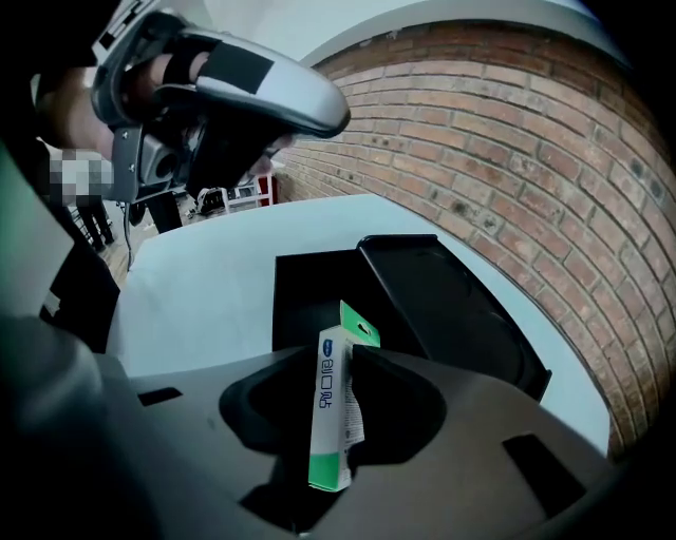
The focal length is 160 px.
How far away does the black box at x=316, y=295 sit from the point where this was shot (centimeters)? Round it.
~22 cm

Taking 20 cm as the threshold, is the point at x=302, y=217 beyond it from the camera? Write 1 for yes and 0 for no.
1

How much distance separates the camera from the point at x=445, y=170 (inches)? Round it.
~15 in

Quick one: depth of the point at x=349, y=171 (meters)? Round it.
~0.71 m

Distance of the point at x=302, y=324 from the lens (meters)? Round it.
~0.19 m

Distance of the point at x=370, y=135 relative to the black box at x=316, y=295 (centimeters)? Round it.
~68 cm

